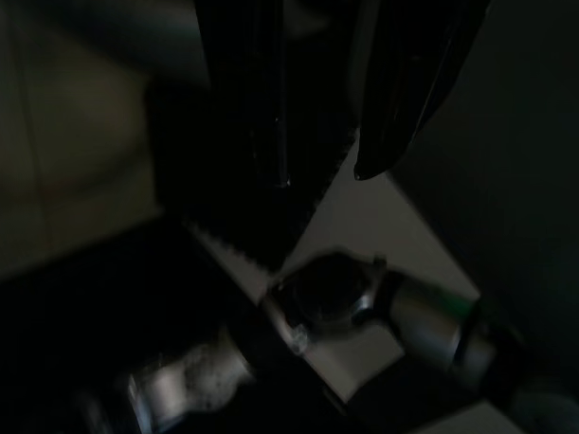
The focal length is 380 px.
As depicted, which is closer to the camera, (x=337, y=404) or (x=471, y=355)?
(x=471, y=355)

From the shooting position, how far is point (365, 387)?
3.284 ft

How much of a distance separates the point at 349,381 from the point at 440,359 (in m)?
0.788

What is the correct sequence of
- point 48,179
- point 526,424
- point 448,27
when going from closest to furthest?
point 448,27 → point 526,424 → point 48,179

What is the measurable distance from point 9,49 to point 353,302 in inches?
33.50

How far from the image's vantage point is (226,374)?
334 mm

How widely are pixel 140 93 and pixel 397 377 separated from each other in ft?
3.136

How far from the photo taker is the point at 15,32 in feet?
2.418

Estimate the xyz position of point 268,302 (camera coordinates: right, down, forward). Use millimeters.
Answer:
(-19, 80, 345)

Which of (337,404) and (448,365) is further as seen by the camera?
(337,404)

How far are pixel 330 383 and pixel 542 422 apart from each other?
0.857m

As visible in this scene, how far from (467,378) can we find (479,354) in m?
0.026

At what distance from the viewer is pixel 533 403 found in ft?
0.977

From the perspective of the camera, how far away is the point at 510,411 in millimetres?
309

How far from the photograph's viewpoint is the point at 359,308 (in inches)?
13.44

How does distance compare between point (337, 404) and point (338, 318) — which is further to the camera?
point (337, 404)

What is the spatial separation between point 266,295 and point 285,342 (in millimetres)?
47

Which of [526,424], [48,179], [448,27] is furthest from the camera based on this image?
[48,179]

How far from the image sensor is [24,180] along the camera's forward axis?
907mm

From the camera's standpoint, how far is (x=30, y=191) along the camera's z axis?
3.063 feet

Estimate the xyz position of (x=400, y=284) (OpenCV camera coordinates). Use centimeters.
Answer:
(10.4, 6.3, 34.8)

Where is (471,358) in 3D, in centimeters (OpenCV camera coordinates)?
(15.5, 12.1, 31.5)

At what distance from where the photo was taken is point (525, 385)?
303 millimetres
